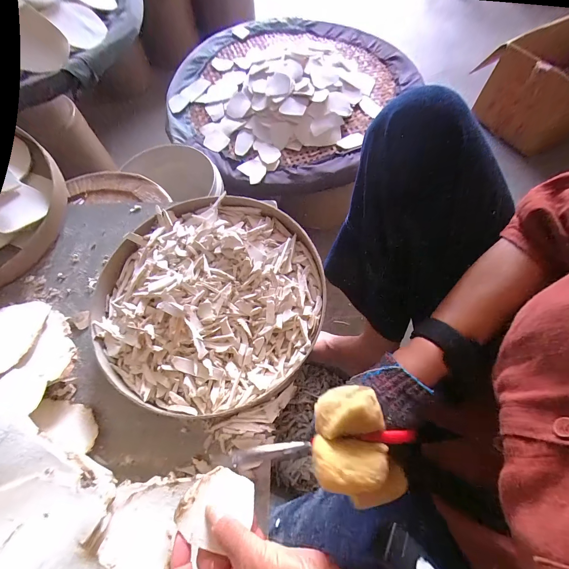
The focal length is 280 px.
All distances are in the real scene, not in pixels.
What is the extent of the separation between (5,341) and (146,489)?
0.898 ft

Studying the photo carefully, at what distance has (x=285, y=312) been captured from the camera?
370mm

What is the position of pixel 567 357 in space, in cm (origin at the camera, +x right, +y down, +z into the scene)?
(18.0, 4.6, 18.1)

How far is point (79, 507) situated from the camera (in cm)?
24.9

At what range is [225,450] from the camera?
0.34m

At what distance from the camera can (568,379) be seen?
7.07 inches

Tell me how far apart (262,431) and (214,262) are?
22.4cm

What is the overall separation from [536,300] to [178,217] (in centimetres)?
43.4

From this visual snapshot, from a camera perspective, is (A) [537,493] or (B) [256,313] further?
(B) [256,313]

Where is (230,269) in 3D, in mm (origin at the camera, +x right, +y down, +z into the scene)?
(-74, -21, 394)

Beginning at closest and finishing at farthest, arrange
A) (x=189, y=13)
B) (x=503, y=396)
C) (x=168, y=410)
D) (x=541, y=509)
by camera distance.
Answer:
(x=541, y=509) → (x=503, y=396) → (x=168, y=410) → (x=189, y=13)

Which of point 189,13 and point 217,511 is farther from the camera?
point 189,13

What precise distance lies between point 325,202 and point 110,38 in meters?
0.77

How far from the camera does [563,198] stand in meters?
0.25

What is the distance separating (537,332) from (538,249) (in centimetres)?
9.0

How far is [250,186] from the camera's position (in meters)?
0.81

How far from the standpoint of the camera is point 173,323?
1.151 feet

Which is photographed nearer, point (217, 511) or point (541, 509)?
point (541, 509)

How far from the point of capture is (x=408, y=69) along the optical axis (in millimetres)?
883

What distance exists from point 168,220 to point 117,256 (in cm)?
8.8

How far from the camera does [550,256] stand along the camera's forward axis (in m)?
0.25

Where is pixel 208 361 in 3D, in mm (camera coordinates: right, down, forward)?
(-92, 94, 346)

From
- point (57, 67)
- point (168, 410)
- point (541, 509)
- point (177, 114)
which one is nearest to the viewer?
point (541, 509)
